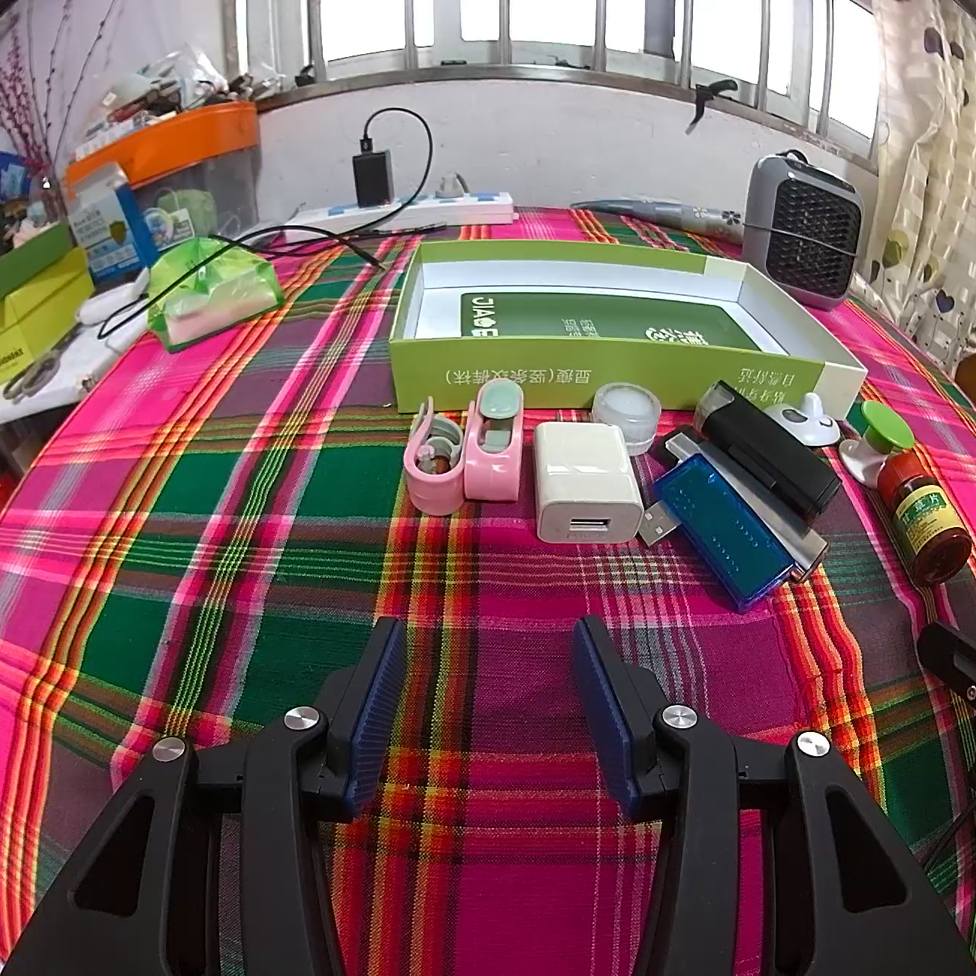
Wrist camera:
the white charger seen at (586, 489) real width ... 32 millimetres.
larger camera distance the plaid cloth seen at (211, 537) or the green pouch seen at (236, 286) ... The green pouch.
the white charger seen at (586, 489) vs the green box seen at (790, 357) farther ... The green box.
